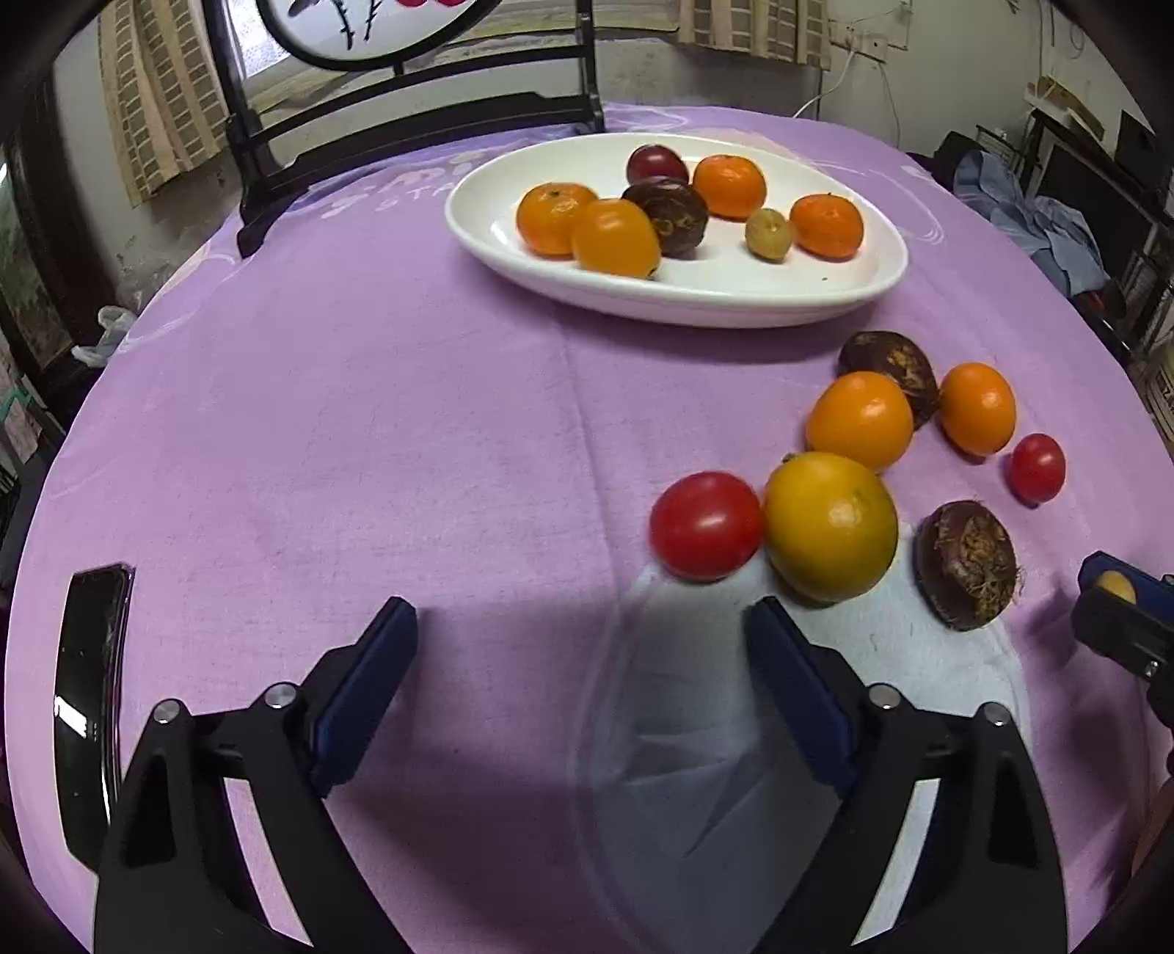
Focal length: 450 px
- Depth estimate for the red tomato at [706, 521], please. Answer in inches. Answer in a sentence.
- From the lens, the red tomato at [706, 521] is about 4.2 inches away.
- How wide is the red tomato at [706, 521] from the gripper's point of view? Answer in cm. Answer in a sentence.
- The width across the red tomato at [706, 521] works out to 2.9 centimetres.
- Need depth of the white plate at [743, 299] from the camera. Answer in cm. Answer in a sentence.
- Relative to the camera, the white plate at [743, 299] sits at a depth of 13.2 centimetres.
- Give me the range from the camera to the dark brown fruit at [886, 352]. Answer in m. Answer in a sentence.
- The camera is separated from the dark brown fruit at [886, 352] by 0.138 metres.
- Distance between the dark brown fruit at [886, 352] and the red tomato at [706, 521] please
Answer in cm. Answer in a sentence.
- Going straight from the dark brown fruit at [886, 352] to the red tomato at [706, 521] covers 10.9 centimetres.
